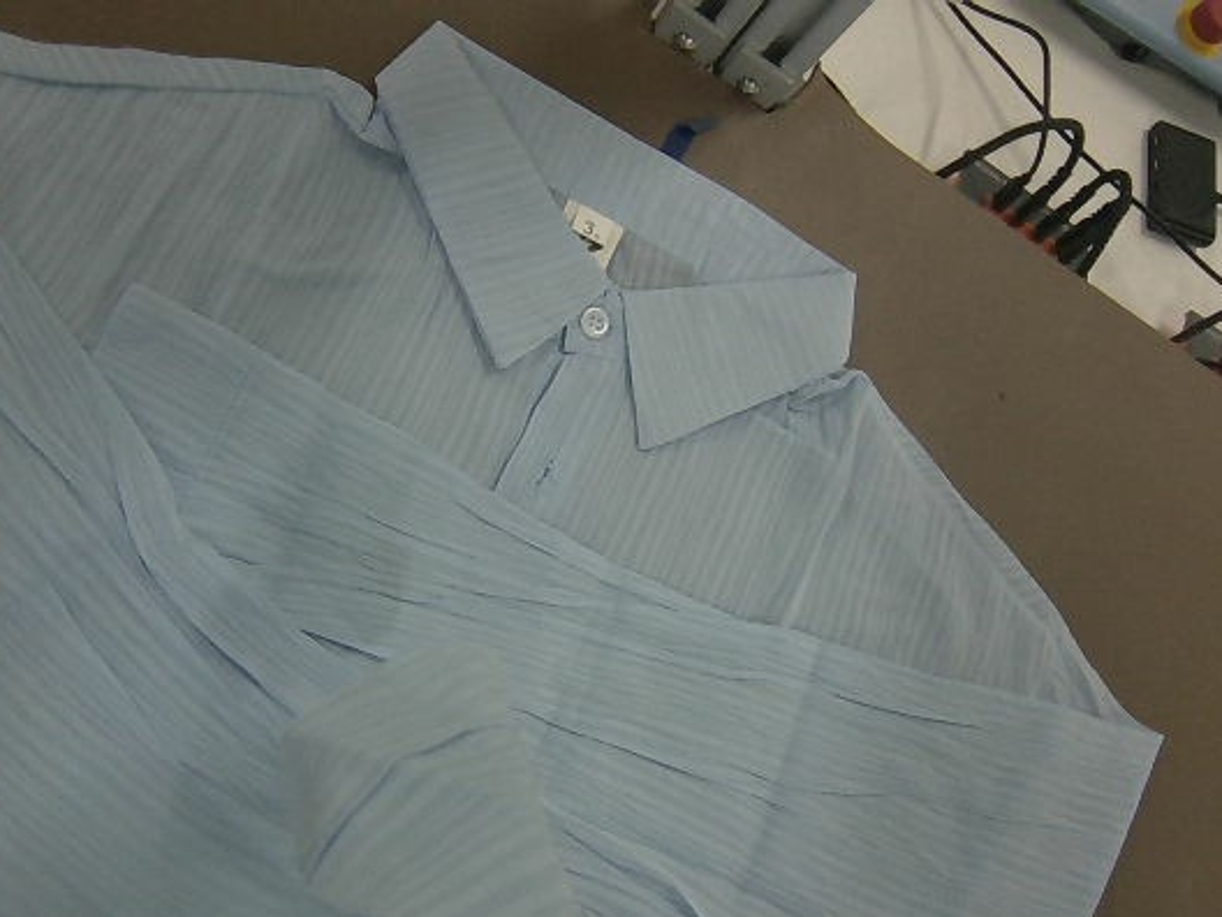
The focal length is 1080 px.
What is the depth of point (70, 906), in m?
0.330
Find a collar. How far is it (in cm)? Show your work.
Position in the image: (487, 137)
Edges: (401, 154), (797, 386)
Span in pixels = sqrt((797 - 401)^2 + (386 - 154)^2) = 459 px
True span ≈ 18.1 cm
Depth = focal length * true span / span in pixels = 1080 * 18.1 / 459 = 42.6 cm
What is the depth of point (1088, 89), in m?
0.676
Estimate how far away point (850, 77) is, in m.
0.618
